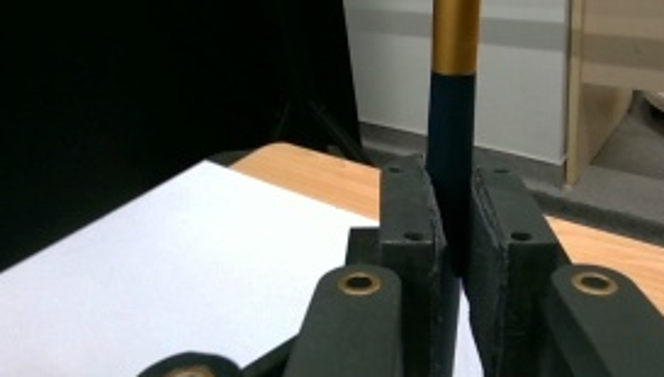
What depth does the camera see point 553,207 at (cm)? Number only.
140

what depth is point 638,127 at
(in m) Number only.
1.67

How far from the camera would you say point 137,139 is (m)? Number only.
1.27

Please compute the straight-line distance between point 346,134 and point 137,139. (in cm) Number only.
59

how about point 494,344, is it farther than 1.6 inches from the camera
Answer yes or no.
yes

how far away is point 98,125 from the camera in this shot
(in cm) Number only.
120

